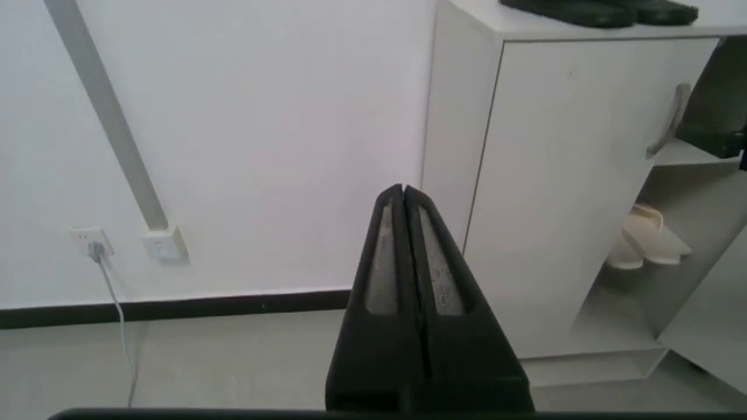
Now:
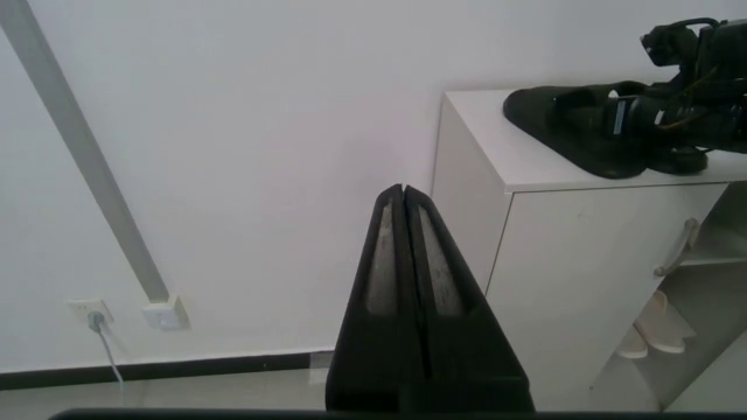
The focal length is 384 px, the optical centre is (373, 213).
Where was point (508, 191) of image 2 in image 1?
[498, 40]
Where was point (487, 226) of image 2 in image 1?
[481, 92]
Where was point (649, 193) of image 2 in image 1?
[641, 47]
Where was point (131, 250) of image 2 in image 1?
[131, 169]
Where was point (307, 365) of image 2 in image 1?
[306, 307]
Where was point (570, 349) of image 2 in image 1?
[567, 248]
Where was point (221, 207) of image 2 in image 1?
[220, 123]
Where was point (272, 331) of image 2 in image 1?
[271, 268]
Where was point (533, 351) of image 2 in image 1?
[531, 249]
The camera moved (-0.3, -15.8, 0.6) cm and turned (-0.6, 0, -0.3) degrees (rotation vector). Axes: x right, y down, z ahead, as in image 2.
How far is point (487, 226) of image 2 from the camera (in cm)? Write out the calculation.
In image 1: (481, 92)
Lens distortion: small
Corrected for the turn = (481, 92) rotated by (0.6, 0, 0.3) degrees = (482, 88)
Disparity in y = 88 − 226 = -138 px
Pixels from centre = 88 − 213 = -125 px
Depth = (focal length × move down − pixels from centre × move ahead) ÷ disparity = (384 × (-15.8) − (-125) × 0.6) ÷ (-138) = (-6067.2 − (-75)) ÷ (-138) = -5992.2 ÷ (-138) = 43.4 cm
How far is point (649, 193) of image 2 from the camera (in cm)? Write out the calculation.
In image 1: (641, 47)
Lens distortion: small
Corrected for the turn = (641, 47) rotated by (0.6, 0, 0.3) degrees = (643, 44)
Disparity in y = 44 − 193 = -149 px
Pixels from centre = 44 − 213 = -169 px
Depth = (focal length × move down − pixels from centre × move ahead) ÷ disparity = (384 × (-15.8) − (-169) × 0.6) ÷ (-149) = (-6067.2 − (-101.4)) ÷ (-149) = -5965.8 ÷ (-149) = 40.0 cm
